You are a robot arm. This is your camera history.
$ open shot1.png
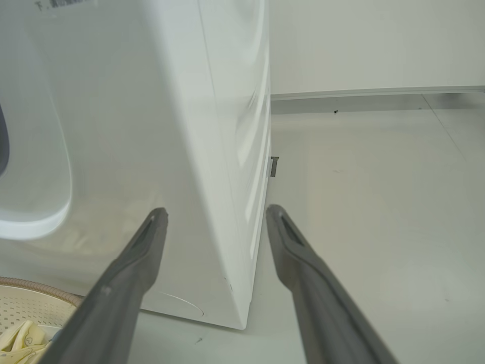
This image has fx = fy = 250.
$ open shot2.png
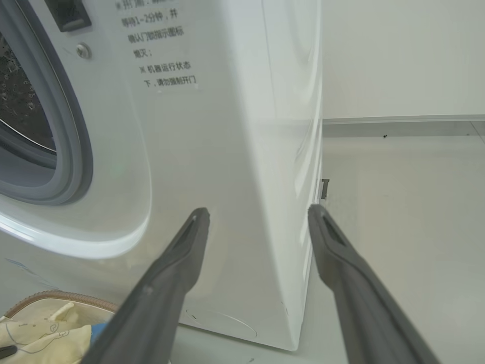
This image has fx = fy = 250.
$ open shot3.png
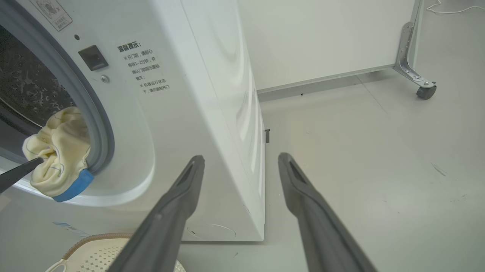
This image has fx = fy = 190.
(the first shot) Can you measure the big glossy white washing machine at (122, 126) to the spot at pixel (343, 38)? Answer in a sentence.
A straight line from the big glossy white washing machine at (122, 126) to the spot at pixel (343, 38) would be 0.664 m long.
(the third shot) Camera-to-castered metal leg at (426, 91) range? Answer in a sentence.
Seen from the camera, the castered metal leg at (426, 91) lies at a depth of 0.631 m.
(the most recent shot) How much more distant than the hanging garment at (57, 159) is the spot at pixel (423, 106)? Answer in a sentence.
The depth of the spot at pixel (423, 106) exceeds that of the hanging garment at (57, 159) by 0.337 m.
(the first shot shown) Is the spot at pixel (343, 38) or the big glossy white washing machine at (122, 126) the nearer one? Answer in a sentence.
Measured from the camera, the closer of the spot at pixel (343, 38) and the big glossy white washing machine at (122, 126) is the big glossy white washing machine at (122, 126).
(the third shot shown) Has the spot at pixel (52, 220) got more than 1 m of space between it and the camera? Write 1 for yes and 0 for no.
0
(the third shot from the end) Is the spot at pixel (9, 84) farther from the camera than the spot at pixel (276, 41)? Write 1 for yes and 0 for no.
0
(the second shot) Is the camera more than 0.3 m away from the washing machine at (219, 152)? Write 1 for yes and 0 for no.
0
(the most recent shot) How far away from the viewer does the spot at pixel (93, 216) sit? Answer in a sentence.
Looking through the camera, the spot at pixel (93, 216) is about 0.411 m away.
